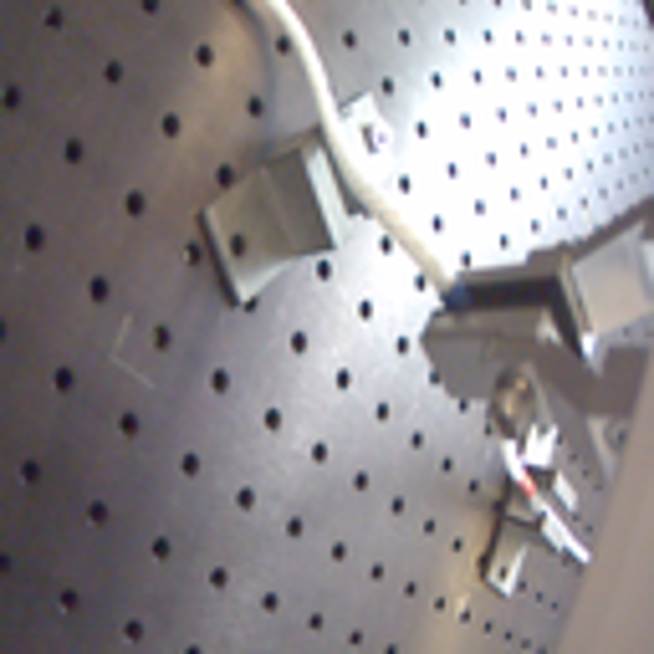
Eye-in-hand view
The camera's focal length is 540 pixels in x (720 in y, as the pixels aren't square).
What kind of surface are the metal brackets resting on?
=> The metal brackets are on a grey metal board covered in rows of small holes.
How far is the point @ (283, 212) located from the point at (288, 145)? In millimeters, please. A rough figure will do. Number only.
=> 20
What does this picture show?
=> A slightly blurry view of a metal surface with a grid of holes, with angled metal brackets, a pale cable and some small metal hardware on it.
